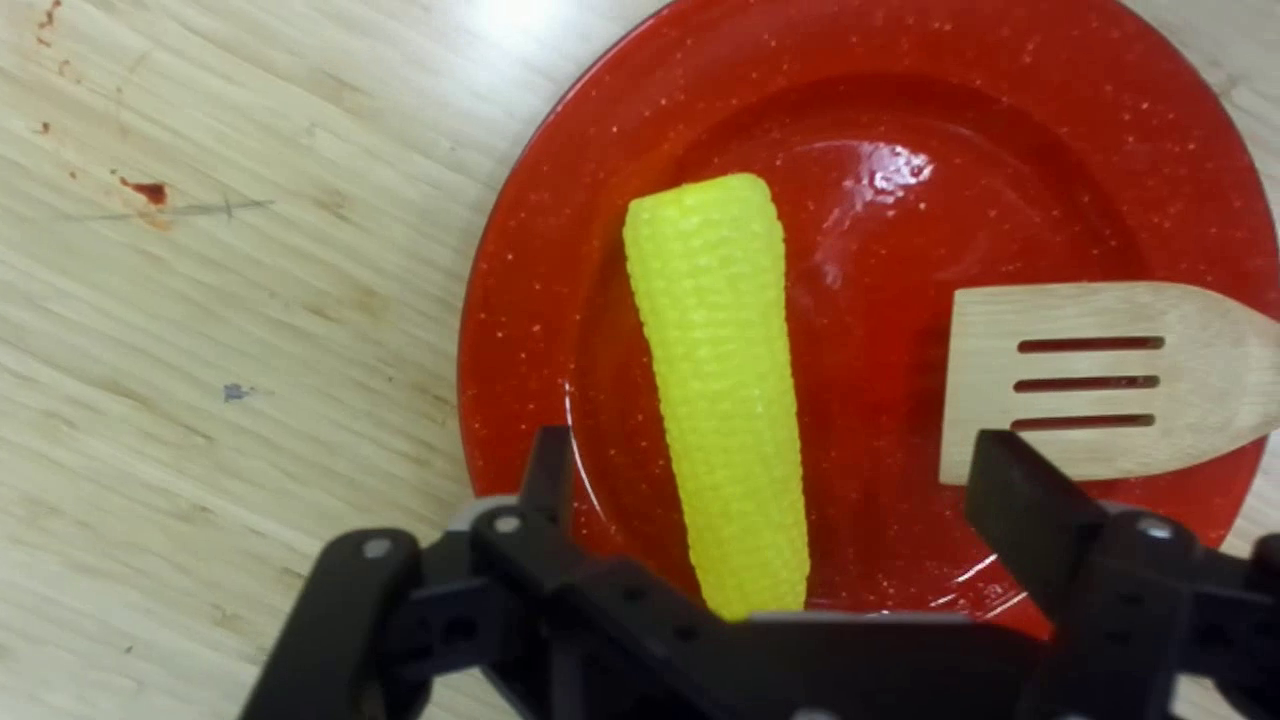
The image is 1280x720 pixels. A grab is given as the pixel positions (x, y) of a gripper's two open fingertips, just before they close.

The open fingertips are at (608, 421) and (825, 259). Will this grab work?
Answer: Yes

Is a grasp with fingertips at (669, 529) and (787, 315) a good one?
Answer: No

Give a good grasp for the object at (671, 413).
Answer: [[625, 407], [817, 380]]

